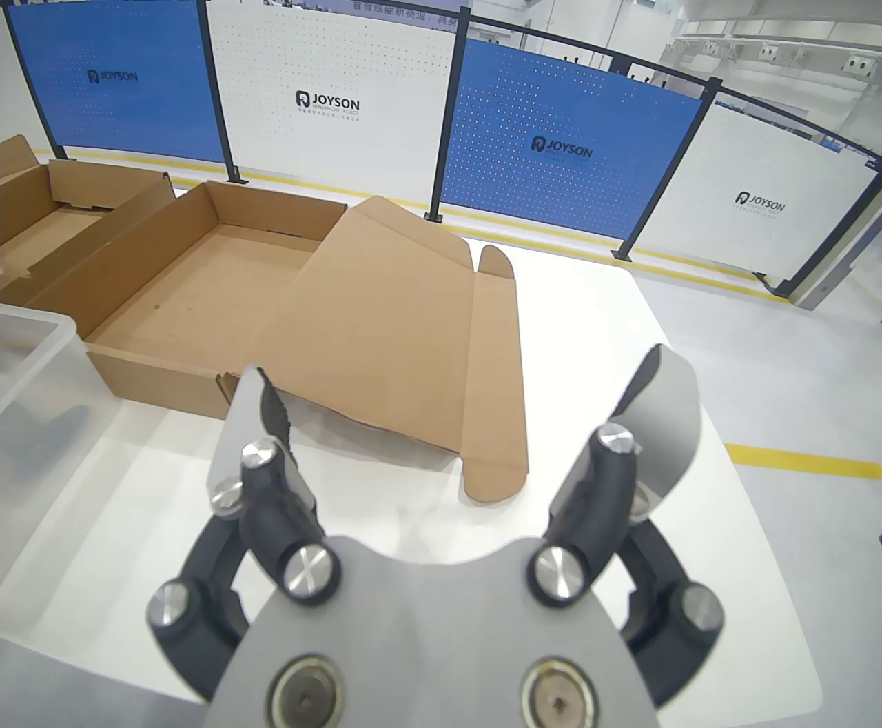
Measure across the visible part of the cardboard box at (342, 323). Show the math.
True span ≈ 48.5 cm
Edge pixels: (96, 252), (521, 375)
Span in the image = √((521 − 96)² + (375 − 252)²) = 442 px
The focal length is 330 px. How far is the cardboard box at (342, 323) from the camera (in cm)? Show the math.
Depth = focal length × true span ÷ span in the image = 330 × 48.5 ÷ 442 = 36.2 cm
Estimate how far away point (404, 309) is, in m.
0.38
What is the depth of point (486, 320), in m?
0.43
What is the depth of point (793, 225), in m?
2.21
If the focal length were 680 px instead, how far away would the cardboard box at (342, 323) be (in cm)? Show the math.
Depth = focal length × true span ÷ span in the image = 680 × 48.5 ÷ 442 = 74.6 cm
